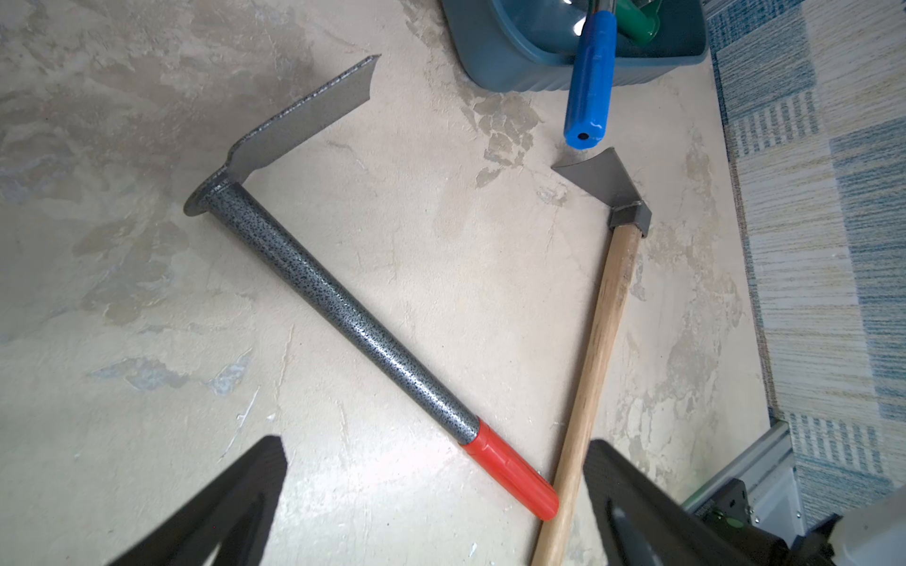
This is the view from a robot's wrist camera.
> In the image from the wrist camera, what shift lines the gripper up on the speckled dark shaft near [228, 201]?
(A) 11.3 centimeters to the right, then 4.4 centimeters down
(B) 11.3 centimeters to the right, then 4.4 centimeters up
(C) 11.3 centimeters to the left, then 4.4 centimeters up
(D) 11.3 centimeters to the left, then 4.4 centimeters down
(C)
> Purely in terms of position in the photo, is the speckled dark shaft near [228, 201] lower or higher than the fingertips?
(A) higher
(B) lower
(A)
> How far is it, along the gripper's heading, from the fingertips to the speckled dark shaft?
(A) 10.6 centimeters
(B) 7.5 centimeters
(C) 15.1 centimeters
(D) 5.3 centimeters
(A)
